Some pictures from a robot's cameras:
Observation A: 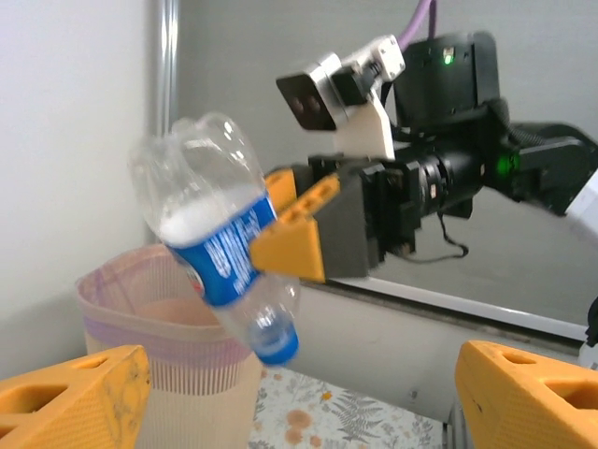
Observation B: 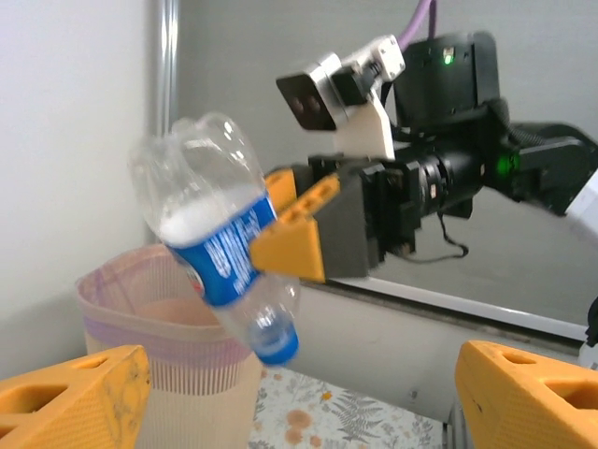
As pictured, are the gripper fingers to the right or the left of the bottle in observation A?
right
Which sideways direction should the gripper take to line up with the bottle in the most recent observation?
left
